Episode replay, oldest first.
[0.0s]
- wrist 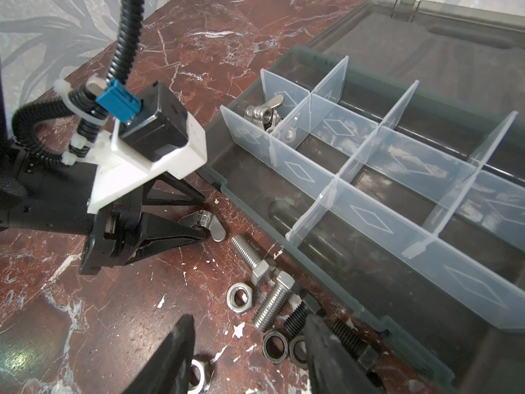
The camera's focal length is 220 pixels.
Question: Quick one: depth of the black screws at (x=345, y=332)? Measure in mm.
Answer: It's roughly 173 millimetres from the lens.

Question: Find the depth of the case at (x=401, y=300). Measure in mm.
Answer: The case at (x=401, y=300) sits about 190 millimetres away.

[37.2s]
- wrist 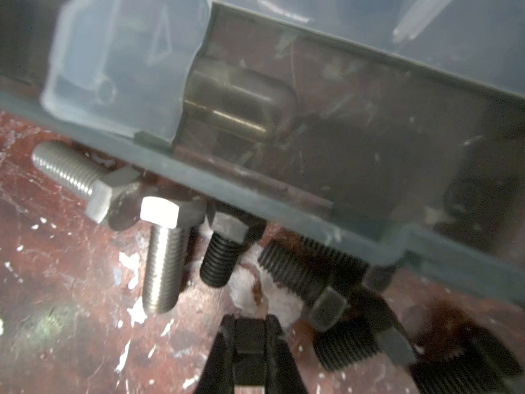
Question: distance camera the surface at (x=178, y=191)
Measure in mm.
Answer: I'd estimate 84 millimetres.

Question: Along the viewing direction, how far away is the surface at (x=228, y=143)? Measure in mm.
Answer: The camera is 97 millimetres from the surface at (x=228, y=143).

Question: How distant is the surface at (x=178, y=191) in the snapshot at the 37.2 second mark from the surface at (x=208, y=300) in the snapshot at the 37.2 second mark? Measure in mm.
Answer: About 52 millimetres, straight-line.

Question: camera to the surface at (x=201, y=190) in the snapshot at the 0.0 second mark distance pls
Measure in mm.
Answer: About 269 millimetres.

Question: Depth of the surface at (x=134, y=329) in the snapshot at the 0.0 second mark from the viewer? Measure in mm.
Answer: It's about 208 millimetres away.

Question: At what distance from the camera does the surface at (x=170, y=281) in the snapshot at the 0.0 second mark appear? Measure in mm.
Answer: Somewhere near 224 millimetres.

